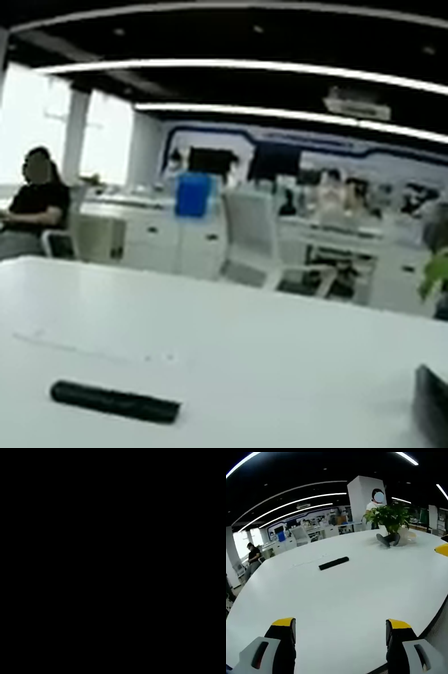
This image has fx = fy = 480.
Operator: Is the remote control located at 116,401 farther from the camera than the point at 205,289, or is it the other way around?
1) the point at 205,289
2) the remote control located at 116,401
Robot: 1
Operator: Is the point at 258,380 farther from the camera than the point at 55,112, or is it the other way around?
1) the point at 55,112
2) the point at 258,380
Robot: 1
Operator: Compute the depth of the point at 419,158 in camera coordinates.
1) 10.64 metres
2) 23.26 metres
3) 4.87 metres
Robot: 3
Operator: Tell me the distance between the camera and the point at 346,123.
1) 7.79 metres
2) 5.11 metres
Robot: 2
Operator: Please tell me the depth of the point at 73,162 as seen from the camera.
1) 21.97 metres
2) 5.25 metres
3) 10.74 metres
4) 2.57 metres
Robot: 2
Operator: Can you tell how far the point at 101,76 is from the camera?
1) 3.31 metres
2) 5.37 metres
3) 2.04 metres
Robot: 2
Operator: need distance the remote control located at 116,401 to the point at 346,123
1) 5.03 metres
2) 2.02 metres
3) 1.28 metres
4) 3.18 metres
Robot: 1
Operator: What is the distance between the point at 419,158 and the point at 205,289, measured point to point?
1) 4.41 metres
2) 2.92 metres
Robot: 1
